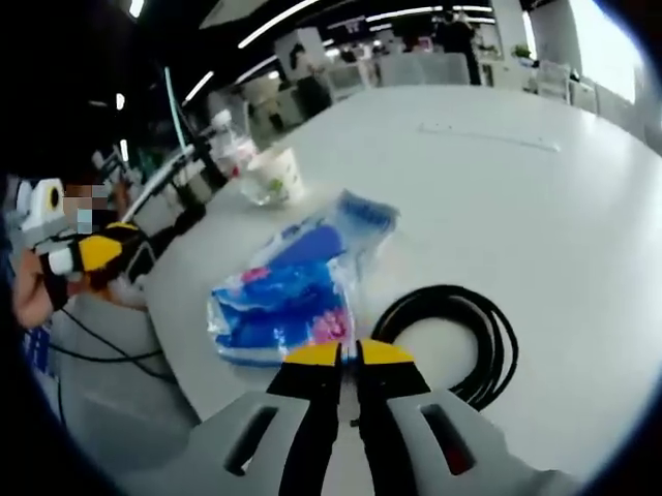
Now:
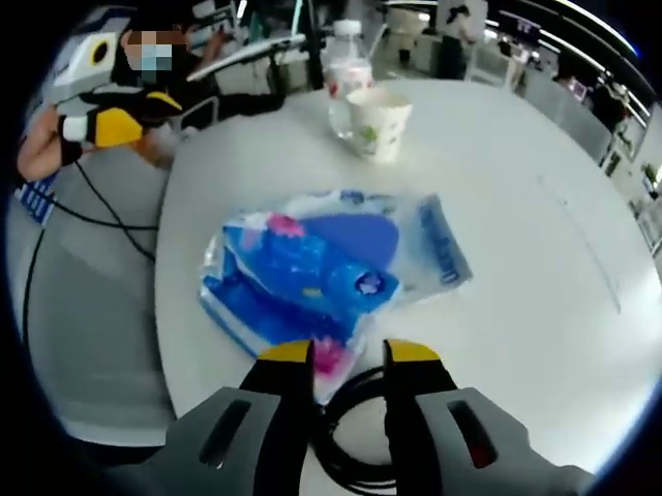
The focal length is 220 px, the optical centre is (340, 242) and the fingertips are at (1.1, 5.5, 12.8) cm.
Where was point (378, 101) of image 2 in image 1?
[269, 157]
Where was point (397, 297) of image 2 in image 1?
[356, 264]
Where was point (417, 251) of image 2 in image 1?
[353, 229]
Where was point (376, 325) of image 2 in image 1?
[358, 291]
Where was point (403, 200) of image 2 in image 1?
[326, 209]
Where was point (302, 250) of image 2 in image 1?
[277, 279]
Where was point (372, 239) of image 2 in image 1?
[319, 242]
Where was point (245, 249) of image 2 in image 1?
[235, 297]
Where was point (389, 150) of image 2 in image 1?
[297, 187]
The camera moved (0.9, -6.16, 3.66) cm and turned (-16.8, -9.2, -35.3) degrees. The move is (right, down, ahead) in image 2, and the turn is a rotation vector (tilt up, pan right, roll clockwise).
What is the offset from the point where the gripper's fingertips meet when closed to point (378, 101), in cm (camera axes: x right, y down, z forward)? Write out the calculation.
Match in image 1: (269, 157)
Lens distortion: too large to triangulate
Depth by eye: about 22.2 cm
Right of the camera: about 4.5 cm
Down from the camera: about -16.9 cm
From the fingertips = (right, down, depth) - fingertips = (4.5, -16.9, 22.2) - (1.1, 5.5, 12.8) = (3.4, -22.4, 9.4) cm
Is that point where the fingertips would close? no
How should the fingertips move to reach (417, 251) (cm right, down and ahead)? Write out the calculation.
Match in image 1: (353, 229)
Lens distortion: small
Corrected for the turn = (353, 229) rotated by (16.8, 9.2, 35.3) degrees = (415, 186)
Shift in y = 186 - 251 = -65 px
Pixels from centre = 186 - 242 = -56 px
Depth = (focal length * move down - pixels from centre * move ahead) / shift = (220 * (-6.16) - (-56) * 3.66) / (-65) = (-1355.2 - (-204.96)) / (-65) = -1150.24 / (-65) = 17.7 cm
Right of the camera: about 6.5 cm
Down from the camera: about 0.8 cm
From the fingertips = (right, down, depth) - fingertips = (6.5, 0.8, 17.7) - (1.1, 5.5, 12.8) = (5.4, -4.7, 4.9) cm
Is that point where the fingertips would close? no
